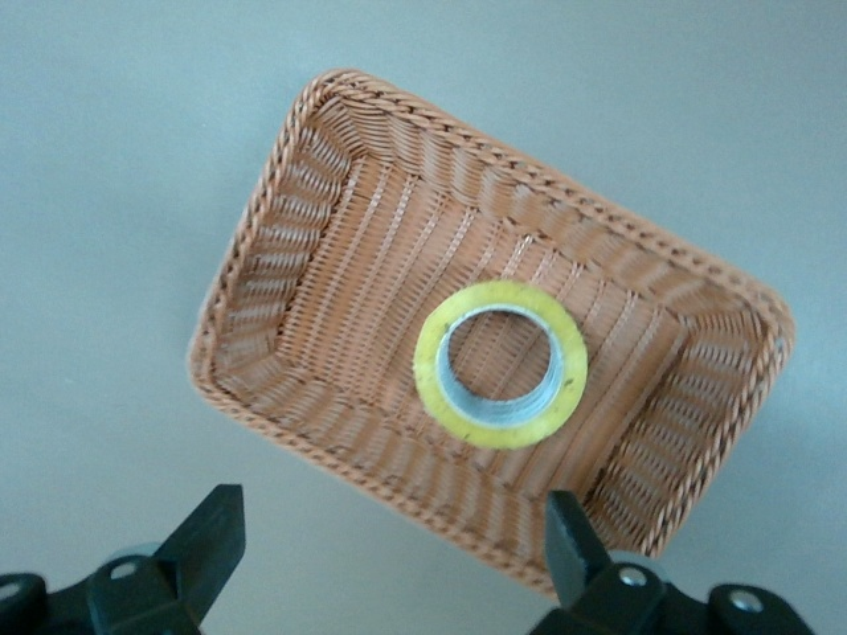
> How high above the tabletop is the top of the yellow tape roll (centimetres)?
approx. 6 cm
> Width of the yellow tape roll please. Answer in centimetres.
approx. 11 cm
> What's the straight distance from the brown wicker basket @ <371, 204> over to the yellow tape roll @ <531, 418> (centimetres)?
approx. 19 cm
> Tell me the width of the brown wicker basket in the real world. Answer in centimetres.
approx. 24 cm
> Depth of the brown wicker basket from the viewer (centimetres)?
approx. 38 cm
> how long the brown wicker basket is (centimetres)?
approx. 34 cm
